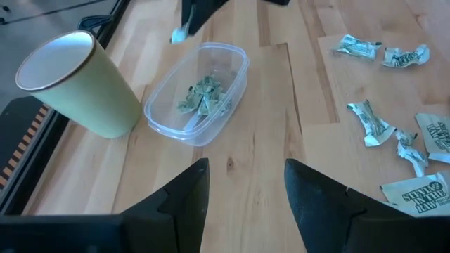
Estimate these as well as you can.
Q: If the robot picked up the cup and carried it over to the packet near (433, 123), would it move up or down in the image?
A: Down.
Q: Does the hand show up to the left of the packet in the frame? Reply YES or NO.
A: YES.
Q: The cup is fixed in place; which horizontal direction should the packet be shifted to reach it?
A: Left.
Q: Would a 210 millimeters advance of the gripper push its fingertips past the spot where they're even with the packet? Reply YES or NO.
A: YES.
